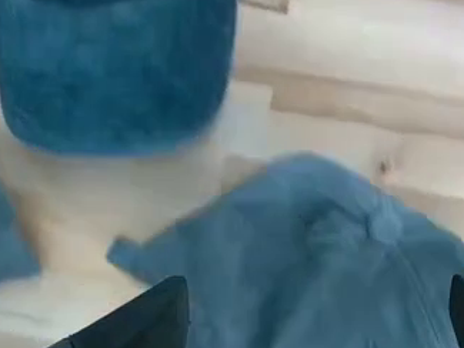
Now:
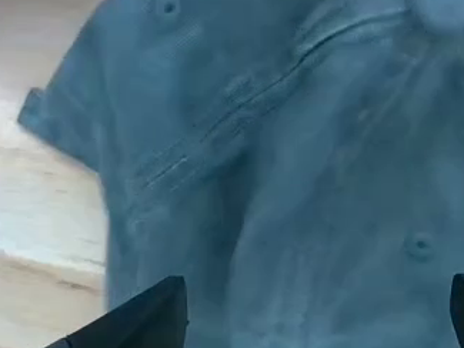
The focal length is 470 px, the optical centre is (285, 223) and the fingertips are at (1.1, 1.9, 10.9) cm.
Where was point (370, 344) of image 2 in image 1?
out of view
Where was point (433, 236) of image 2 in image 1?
[381, 342]
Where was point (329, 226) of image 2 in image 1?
[324, 336]
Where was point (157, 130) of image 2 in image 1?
[229, 285]
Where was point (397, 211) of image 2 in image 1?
[361, 328]
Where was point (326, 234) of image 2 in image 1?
[322, 341]
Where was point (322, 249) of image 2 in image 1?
out of view
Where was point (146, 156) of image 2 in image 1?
[218, 299]
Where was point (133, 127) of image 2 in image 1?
[214, 283]
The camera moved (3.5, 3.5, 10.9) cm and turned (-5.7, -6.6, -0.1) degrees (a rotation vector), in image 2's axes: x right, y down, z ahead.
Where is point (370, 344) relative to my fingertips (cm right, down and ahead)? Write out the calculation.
In image 1: out of view, so can't triangulate
Estimated depth: about 14.2 cm
Right of the camera = (x - centre x) * depth / focal length = (370 - 285) * 14.2 / 470 = 2.6 cm
Down from the camera = (y - centre y) * depth / focal length = (344 - 223) * 14.2 / 470 = 3.7 cm
Offset = (right, down, depth) - fingertips = (2.6, 3.7, 14.2) - (1.1, 1.9, 10.9) = (1.5, 1.8, 3.3) cm
Is that point where the fingertips would close? no
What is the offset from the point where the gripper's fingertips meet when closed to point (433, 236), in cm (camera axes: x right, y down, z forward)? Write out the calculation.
In image 1: (381, 342)
Lens distortion: small
Corrected for the turn = (381, 342) rotated by (5.7, 6.6, 0.1) degrees = (436, 296)
Parallax in y = 296 - 236 = 60 px
Pixels from centre = 296 - 223 = 73 px
Depth = (focal length * move down - pixels from centre * move ahead) / parallax = (470 * 3.5 - 73 * 10.9) / 60 = (1645 - 795.7) / 60 = 849.3 / 60 = 14.2 cm
Right of the camera = (x - centre x) * depth / focal length = (433 - 285) * 14.2 / 470 = 4.5 cm
Down from the camera = (y - centre y) * depth / focal length = (236 - 223) * 14.2 / 470 = 0.4 cm
Offset = (right, down, depth) - fingertips = (4.5, 0.4, 14.2) - (1.1, 1.9, 10.9) = (3.4, -1.5, 3.3) cm
Is that point where the fingertips would close? no
